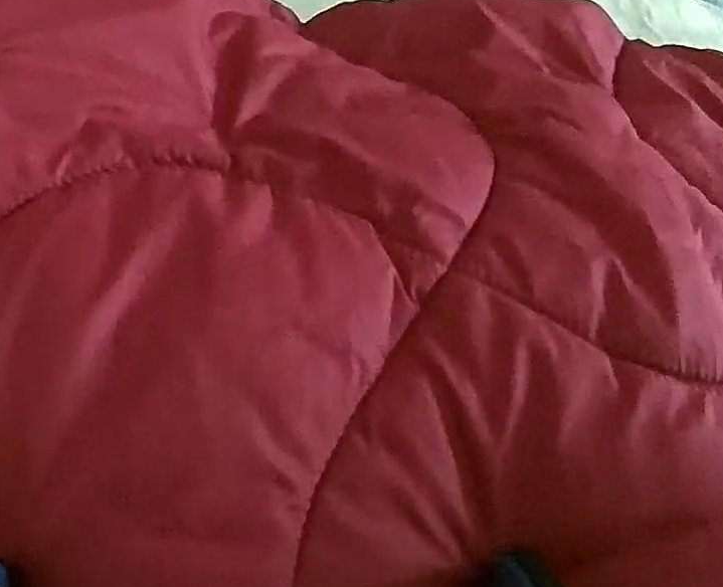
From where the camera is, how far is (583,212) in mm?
160

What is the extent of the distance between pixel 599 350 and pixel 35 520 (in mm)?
121

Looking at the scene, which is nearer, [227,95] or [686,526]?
[686,526]

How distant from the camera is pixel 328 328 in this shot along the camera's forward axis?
0.414 feet

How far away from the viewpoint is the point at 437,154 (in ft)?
0.566

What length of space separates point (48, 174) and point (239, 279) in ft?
0.202

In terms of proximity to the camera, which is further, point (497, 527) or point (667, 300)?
point (667, 300)

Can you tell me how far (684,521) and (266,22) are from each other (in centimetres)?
19.7

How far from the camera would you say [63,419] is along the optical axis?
4.22 inches

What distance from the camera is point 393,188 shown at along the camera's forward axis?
15.7 centimetres

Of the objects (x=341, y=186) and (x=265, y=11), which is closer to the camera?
(x=341, y=186)

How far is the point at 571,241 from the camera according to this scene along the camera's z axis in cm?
15.2

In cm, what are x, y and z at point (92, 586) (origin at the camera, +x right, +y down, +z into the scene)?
(-4.6, 5.1, 9.3)

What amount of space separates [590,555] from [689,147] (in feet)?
0.518

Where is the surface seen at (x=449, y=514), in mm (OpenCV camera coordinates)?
(17, 40, 112)

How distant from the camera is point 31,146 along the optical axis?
144 mm

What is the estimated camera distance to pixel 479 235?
154mm
